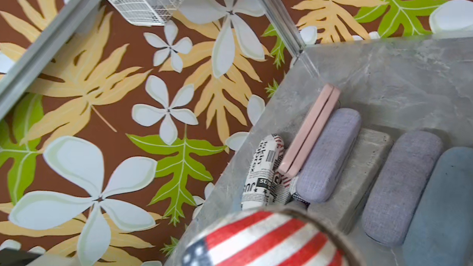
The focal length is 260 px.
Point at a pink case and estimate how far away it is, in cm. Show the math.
Position in the image: (326, 104)
Edge pixels: (284, 175), (335, 87)
Apparent size = √((335 - 284)² + (175 - 87)²) = 102 px
True size ≈ 16.1 cm
Distance from the camera = focal length × true size / apparent size = 260 × 16.1 / 102 = 41.0 cm
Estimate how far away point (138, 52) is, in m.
0.53
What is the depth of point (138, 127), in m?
0.57
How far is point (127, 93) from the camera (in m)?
0.54
